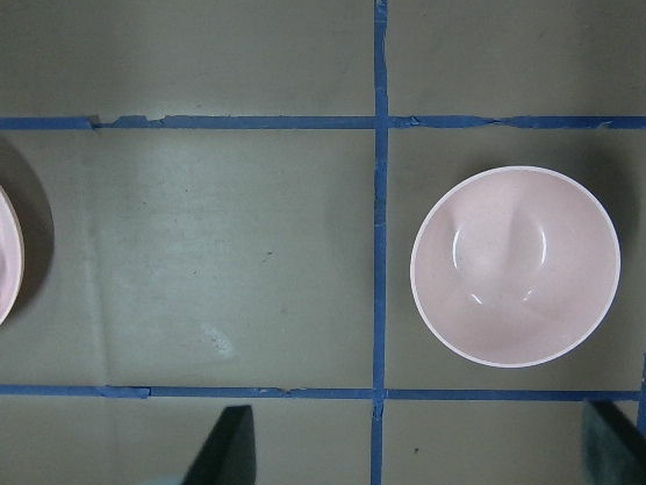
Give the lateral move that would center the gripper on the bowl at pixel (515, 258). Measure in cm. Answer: Estimate: 10.5 centimeters right.
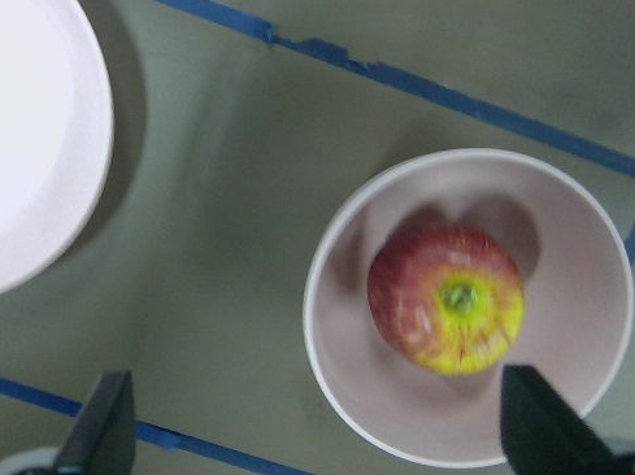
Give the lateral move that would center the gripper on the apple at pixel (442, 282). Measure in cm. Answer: Estimate: 6.7 centimeters right.
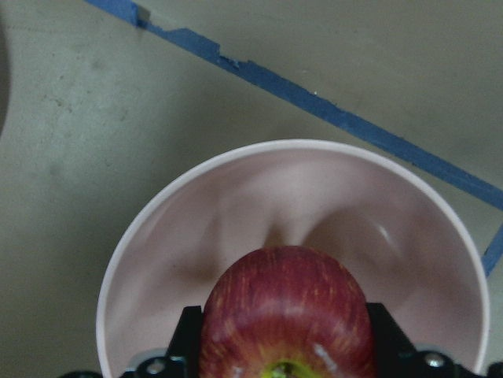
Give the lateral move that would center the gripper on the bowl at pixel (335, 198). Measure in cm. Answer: Estimate: 3.2 centimeters right.
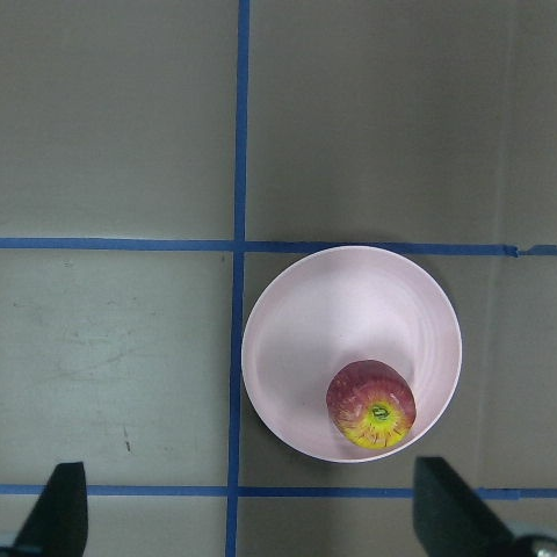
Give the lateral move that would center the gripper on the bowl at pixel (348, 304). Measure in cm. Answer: Estimate: 12.3 centimeters right.
